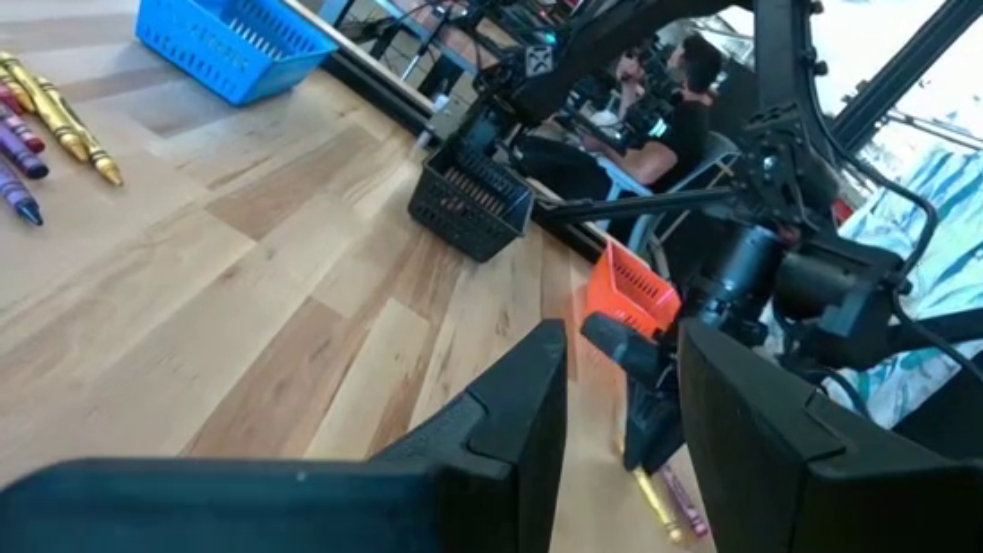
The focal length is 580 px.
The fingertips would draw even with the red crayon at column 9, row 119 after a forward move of 0.212 metres.
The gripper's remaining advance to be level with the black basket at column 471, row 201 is 0.412 metres.
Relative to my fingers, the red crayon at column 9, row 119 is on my left.
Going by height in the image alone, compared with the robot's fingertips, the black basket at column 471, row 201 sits higher.
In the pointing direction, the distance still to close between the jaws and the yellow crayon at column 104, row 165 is 0.223 metres.
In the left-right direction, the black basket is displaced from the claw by 0.108 metres to the left.
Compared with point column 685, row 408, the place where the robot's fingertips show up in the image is higher.
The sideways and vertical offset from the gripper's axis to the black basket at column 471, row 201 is 0.108 metres to the left and 0.085 metres down.
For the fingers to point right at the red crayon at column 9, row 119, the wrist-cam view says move up.
